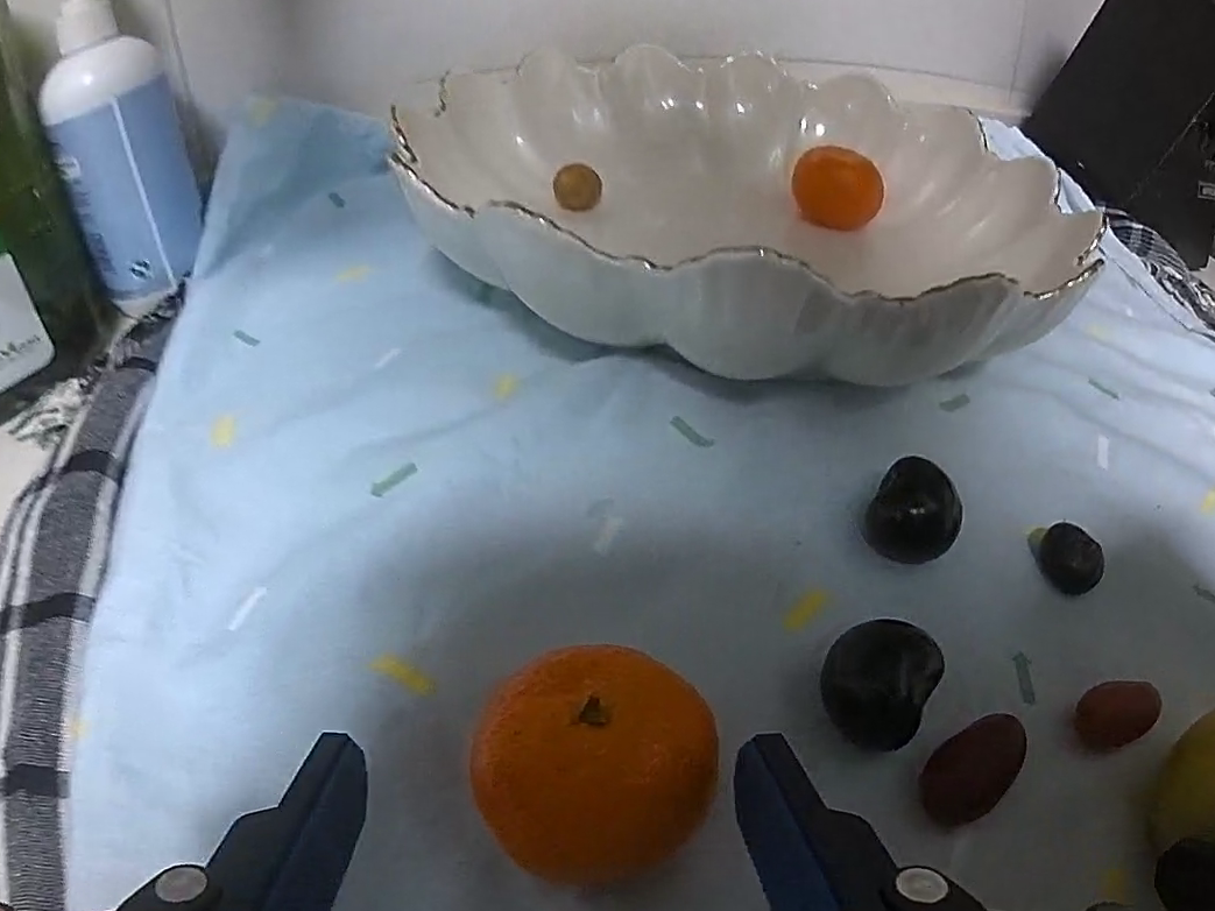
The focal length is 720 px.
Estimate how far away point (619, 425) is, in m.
0.214
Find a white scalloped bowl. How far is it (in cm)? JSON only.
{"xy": [792, 318], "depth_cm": 16.5}
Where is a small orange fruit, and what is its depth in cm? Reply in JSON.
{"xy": [839, 186], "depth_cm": 27.7}
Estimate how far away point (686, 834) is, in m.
0.121
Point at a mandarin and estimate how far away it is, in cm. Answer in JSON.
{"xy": [594, 763], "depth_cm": 11.7}
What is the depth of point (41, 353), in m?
0.243
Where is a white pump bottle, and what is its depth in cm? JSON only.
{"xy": [117, 155], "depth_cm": 22.4}
